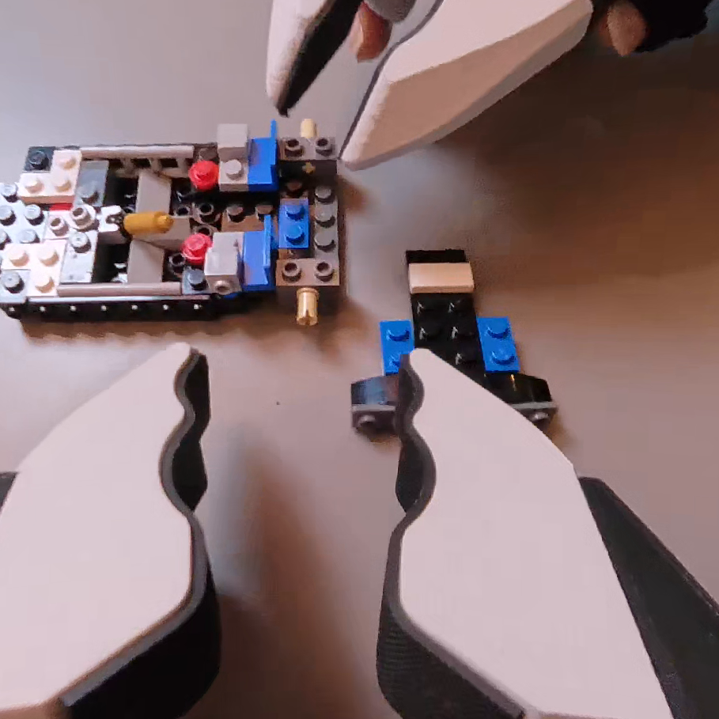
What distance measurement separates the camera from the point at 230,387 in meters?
0.162

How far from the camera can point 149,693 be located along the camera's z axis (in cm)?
6.4

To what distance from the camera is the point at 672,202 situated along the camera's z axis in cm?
19.3

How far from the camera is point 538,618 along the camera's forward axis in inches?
2.82

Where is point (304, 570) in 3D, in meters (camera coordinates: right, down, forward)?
(-0.013, 0.049, 0.143)

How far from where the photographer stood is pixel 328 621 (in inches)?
5.43

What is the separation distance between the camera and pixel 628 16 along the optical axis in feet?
0.513

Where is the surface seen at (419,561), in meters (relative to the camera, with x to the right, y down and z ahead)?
(0.007, 0.025, 0.078)

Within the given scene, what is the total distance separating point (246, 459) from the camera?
0.503ft

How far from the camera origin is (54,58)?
0.211 meters

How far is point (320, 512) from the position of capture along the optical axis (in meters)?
0.149

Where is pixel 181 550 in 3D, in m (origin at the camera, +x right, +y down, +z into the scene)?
(-0.022, 0.024, 0.076)
